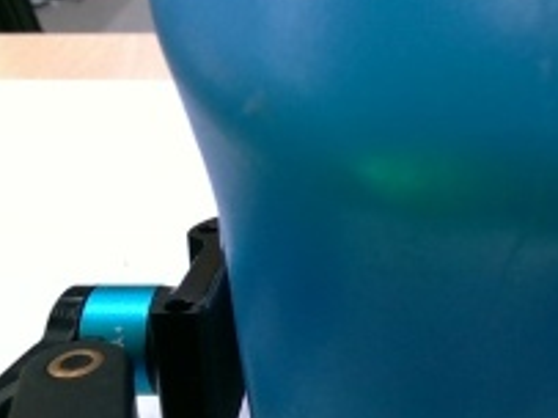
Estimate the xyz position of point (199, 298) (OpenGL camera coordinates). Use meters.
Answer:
(-0.011, -0.013, -0.087)

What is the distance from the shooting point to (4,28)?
1.288 meters

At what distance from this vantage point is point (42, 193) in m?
0.372

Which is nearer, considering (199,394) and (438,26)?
(438,26)

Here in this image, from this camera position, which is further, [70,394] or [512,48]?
[70,394]

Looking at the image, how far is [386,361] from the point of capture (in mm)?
58

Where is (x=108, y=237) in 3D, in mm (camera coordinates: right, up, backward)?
(-92, -16, -336)

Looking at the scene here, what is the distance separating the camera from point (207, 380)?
0.086 metres

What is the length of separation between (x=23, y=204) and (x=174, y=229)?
3.86 inches

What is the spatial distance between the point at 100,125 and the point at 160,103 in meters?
0.044

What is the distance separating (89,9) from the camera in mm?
2368

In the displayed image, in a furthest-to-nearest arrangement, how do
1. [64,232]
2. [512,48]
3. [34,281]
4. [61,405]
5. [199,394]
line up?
[64,232], [34,281], [199,394], [61,405], [512,48]

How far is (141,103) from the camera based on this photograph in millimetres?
441

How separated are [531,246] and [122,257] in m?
0.295

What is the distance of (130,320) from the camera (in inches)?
3.42

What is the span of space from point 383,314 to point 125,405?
3.0 cm

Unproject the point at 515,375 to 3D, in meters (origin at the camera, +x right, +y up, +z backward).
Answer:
(0.024, -0.017, -0.057)

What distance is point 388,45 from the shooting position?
1.76 inches

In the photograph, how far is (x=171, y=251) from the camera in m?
0.322

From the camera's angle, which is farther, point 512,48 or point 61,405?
point 61,405

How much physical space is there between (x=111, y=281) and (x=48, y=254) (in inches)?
1.77

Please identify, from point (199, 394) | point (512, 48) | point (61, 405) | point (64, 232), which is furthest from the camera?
point (64, 232)
